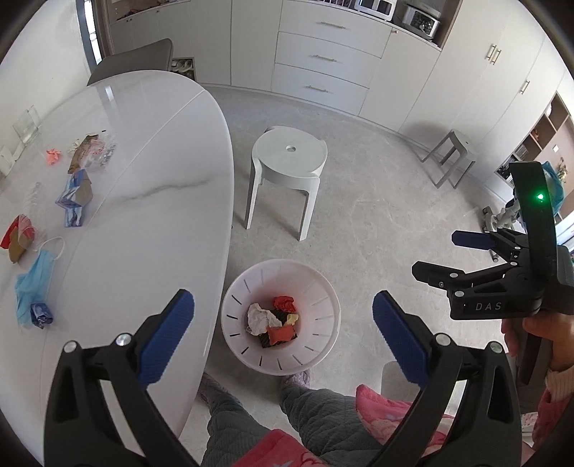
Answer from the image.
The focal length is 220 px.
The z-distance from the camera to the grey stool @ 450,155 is 145.2cm.
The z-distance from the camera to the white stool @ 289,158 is 74.6cm.
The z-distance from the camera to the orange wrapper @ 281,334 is 59.6cm.
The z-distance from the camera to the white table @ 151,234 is 24.0cm.
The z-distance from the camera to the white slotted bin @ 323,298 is 49.0cm.
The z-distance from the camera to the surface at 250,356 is 43.1cm.
